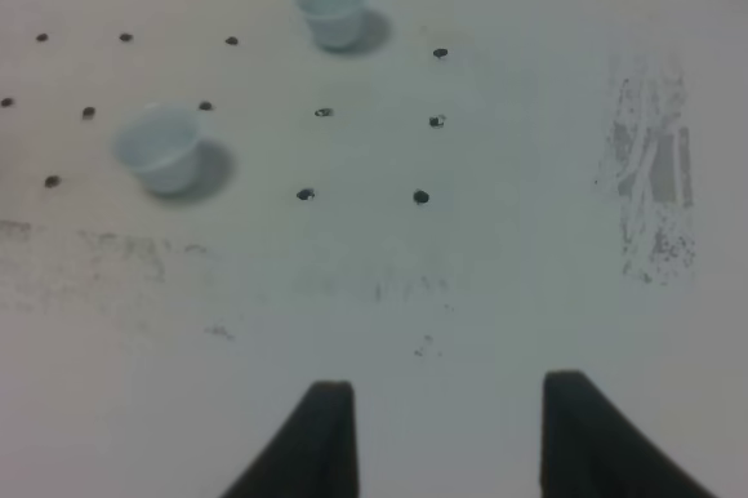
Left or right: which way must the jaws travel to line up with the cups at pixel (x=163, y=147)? To grasp the cups at pixel (x=163, y=147), the jaws have to slide left.
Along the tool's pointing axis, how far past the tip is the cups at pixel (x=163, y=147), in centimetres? The fingertips would draw level with the cups at pixel (x=163, y=147) after a forward move of 36.5 centimeters.
